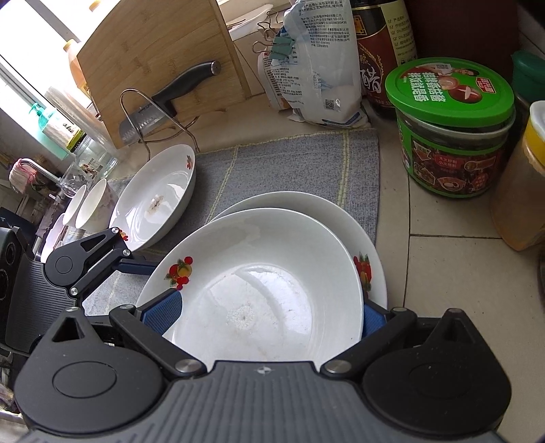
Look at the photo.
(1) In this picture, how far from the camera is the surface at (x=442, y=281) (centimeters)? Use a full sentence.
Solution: The distance between the lens and the surface at (x=442, y=281) is 14.1 centimetres.
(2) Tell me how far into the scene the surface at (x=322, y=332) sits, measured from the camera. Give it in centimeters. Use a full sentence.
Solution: From the lens, the surface at (x=322, y=332) is about 12.9 centimetres away.
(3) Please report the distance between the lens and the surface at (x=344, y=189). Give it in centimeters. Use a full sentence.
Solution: The surface at (x=344, y=189) sits 21.4 centimetres from the camera.
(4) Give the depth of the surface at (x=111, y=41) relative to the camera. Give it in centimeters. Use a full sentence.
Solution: The camera sees the surface at (x=111, y=41) at a depth of 27.3 centimetres.
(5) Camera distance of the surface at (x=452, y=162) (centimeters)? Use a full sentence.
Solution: The depth at the surface at (x=452, y=162) is 12.9 centimetres.
